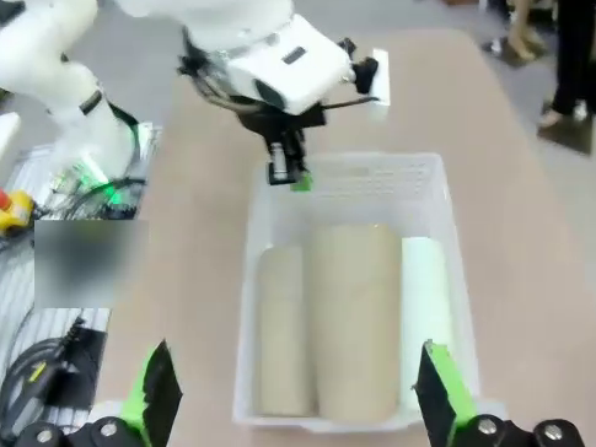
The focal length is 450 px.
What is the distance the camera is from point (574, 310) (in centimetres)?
43.9

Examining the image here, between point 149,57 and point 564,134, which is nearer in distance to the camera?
point 564,134

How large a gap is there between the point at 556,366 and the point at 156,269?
0.49 meters

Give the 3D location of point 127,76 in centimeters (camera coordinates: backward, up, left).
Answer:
(-248.8, 89.5, 103.9)

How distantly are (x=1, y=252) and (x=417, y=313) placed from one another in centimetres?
84.6

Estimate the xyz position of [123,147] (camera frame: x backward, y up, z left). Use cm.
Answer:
(-86.2, 15.5, 35.8)

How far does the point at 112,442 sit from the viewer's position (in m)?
0.09

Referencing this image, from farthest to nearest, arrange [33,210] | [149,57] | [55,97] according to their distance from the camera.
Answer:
[149,57], [33,210], [55,97]

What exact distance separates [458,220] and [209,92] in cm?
34.6

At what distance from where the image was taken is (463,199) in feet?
1.82

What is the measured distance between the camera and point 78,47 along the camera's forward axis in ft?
9.57

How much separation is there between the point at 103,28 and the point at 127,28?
0.897 feet

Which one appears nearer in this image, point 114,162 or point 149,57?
point 114,162

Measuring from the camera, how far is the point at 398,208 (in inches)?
21.39

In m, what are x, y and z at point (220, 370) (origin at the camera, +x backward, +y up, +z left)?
(-0.460, -0.159, 0.083)

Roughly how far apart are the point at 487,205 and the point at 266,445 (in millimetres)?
394

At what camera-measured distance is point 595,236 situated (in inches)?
55.32

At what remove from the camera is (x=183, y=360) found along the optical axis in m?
0.47

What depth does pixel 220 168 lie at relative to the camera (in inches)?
25.50

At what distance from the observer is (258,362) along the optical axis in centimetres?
38.8

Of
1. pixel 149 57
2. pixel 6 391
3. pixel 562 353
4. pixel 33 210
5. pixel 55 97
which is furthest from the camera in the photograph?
pixel 149 57

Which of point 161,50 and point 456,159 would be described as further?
point 161,50

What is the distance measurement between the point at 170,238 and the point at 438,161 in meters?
0.35
